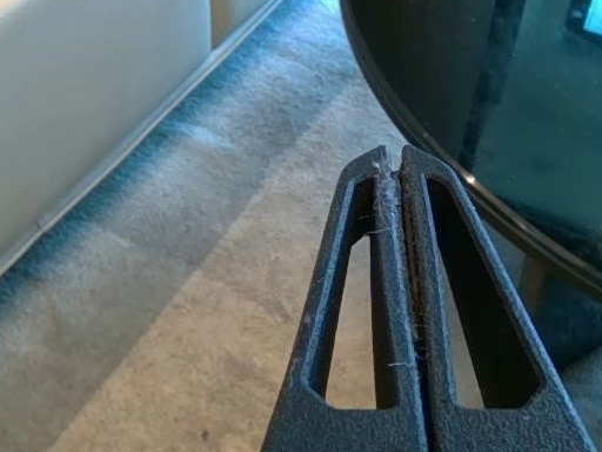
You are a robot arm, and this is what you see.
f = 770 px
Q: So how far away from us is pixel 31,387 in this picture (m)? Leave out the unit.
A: 0.925
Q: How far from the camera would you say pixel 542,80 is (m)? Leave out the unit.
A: 0.604
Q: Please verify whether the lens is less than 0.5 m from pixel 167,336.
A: No.
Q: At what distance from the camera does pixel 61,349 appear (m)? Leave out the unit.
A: 0.962
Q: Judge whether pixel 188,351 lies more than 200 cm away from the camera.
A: No.
